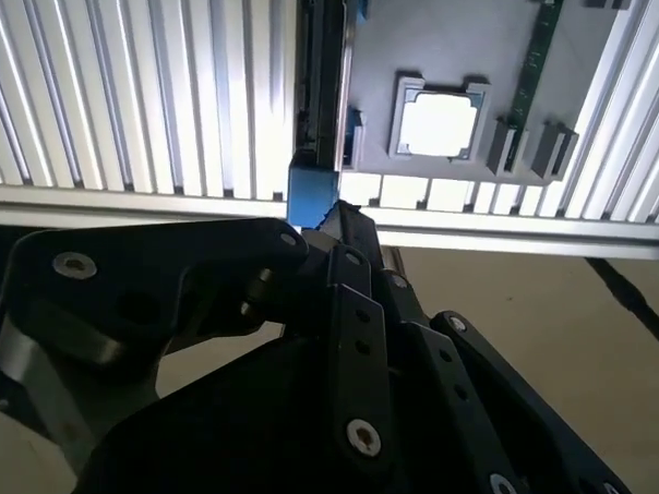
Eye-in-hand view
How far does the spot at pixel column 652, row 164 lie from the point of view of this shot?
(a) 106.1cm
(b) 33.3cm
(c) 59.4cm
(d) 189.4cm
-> (b) 33.3cm
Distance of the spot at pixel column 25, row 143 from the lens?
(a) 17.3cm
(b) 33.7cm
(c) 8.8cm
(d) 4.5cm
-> (b) 33.7cm
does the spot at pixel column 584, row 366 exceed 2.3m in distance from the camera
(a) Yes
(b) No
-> (b) No
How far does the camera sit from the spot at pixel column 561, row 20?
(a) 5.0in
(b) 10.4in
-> (b) 10.4in
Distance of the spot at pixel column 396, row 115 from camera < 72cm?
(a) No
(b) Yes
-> (b) Yes
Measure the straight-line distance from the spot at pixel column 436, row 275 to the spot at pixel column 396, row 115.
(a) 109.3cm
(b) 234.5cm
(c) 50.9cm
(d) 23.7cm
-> (a) 109.3cm
